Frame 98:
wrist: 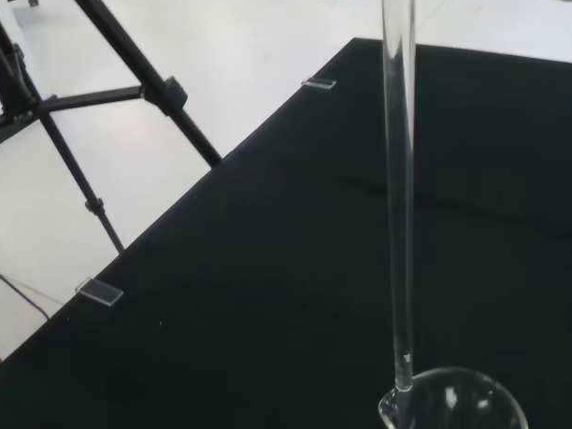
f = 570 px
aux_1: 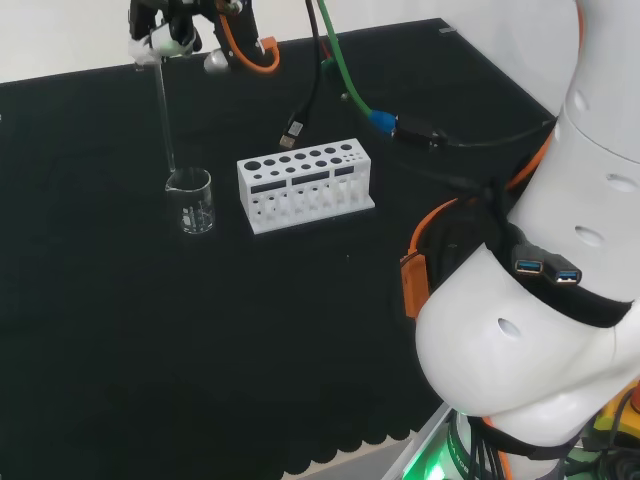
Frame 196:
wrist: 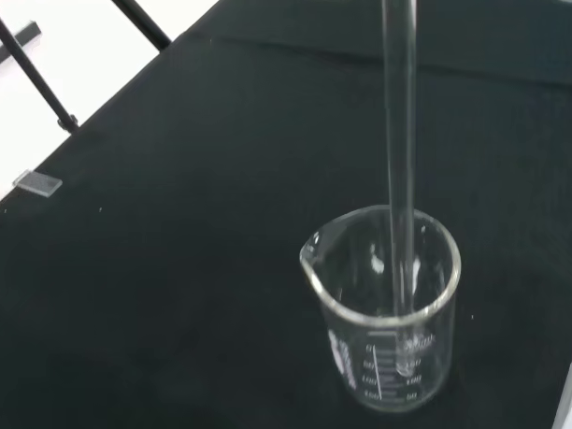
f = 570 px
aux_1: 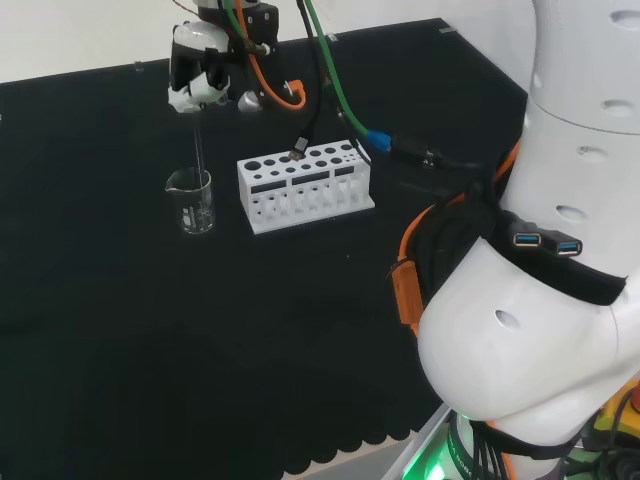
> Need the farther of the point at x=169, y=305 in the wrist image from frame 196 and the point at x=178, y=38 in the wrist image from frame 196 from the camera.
The point at x=178, y=38 in the wrist image from frame 196
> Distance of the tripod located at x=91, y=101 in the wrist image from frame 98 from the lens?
65.9 cm
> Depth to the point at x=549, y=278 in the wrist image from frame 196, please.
34.5 cm
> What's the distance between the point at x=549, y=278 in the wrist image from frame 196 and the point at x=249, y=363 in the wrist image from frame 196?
18.7 cm
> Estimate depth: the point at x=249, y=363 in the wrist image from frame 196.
34.2 cm
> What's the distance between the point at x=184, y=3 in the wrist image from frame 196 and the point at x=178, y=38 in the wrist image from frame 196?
167.4 cm
